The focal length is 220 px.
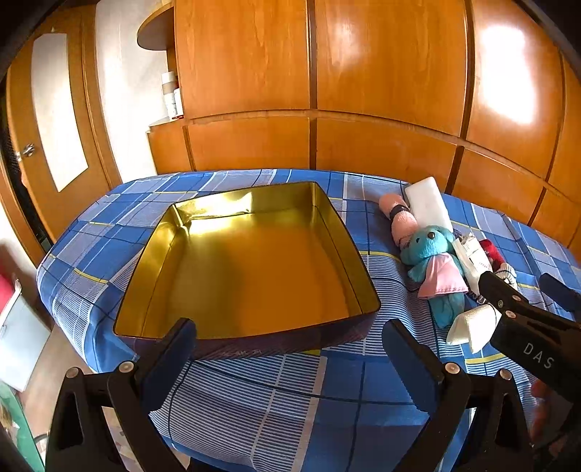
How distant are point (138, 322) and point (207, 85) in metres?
0.569

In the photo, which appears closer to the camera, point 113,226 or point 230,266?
point 230,266

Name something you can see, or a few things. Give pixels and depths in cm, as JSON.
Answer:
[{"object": "gold tin", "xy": [247, 261], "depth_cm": 30.8}]

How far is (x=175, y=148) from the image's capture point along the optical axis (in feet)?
1.940

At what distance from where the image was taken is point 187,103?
47.7 cm

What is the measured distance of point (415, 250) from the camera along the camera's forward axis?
0.260 metres

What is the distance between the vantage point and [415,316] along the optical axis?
22.6cm

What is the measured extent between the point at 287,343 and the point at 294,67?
531 mm

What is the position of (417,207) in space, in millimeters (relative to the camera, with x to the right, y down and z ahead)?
(204, -74, 308)

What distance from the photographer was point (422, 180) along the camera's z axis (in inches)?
11.60

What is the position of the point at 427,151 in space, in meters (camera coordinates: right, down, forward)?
(0.333, -0.246, 0.422)

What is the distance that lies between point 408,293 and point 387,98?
16.36 inches

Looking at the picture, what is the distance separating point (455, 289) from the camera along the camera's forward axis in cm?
21.4

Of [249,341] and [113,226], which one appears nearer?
[249,341]

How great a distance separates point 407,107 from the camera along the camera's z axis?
1.205 feet

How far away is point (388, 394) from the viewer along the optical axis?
0.533ft

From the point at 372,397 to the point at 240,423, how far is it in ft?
0.394

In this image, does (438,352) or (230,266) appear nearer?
(438,352)
